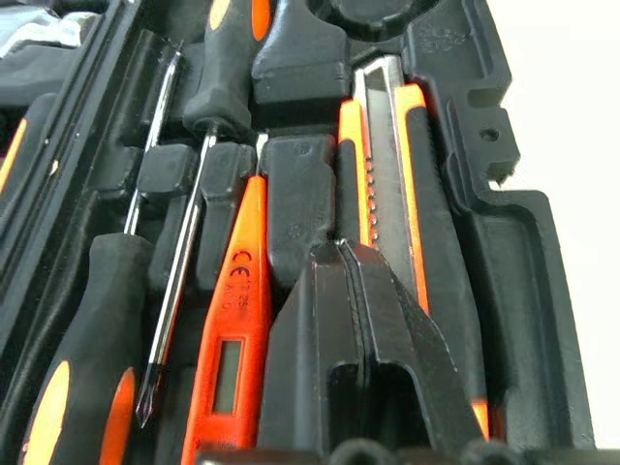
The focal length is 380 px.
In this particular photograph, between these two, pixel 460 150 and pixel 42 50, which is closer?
pixel 460 150

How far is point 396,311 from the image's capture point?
6.9 centimetres

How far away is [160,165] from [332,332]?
0.097 metres

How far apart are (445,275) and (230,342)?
0.188 ft

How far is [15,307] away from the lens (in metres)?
0.109

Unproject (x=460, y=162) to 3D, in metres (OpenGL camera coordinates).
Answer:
(0.042, 0.021, -0.108)

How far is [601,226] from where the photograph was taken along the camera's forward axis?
10.5 centimetres

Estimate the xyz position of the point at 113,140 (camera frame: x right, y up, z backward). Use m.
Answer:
(-0.074, 0.035, -0.143)

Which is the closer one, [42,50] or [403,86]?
[403,86]

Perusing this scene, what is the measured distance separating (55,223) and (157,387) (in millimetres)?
63

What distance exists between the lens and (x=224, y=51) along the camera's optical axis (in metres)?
0.148

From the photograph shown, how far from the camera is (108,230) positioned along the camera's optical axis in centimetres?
13.2

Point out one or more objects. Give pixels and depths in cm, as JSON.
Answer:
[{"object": "orange tester screwdriver", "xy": [232, 328], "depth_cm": 10.0}, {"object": "utility knife", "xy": [387, 165], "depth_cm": 11.8}]

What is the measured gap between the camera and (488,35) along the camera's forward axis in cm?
12.3

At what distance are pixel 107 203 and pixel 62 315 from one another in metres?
0.040

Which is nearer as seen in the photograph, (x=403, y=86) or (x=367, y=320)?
(x=367, y=320)

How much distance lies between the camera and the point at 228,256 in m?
0.113

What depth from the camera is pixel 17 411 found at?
0.337ft
